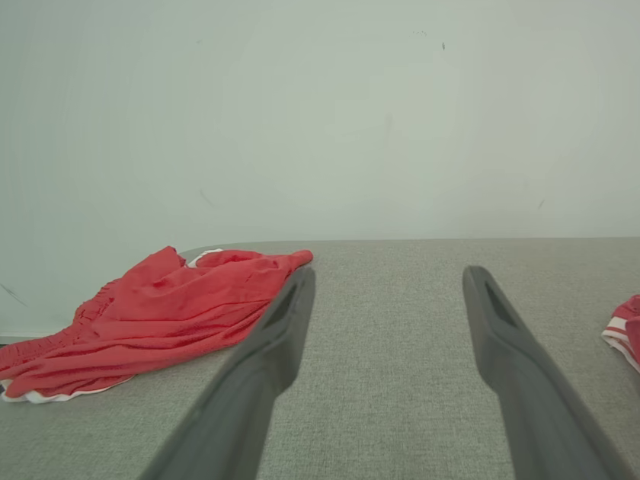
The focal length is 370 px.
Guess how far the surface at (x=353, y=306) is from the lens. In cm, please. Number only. 33.9
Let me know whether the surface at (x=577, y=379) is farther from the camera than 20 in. No.
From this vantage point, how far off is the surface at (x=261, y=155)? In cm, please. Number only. 64.2
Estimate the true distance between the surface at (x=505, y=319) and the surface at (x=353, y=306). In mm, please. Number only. 262
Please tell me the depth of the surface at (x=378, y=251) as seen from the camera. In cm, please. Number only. 45.1
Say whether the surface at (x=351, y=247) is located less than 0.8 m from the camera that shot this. Yes.
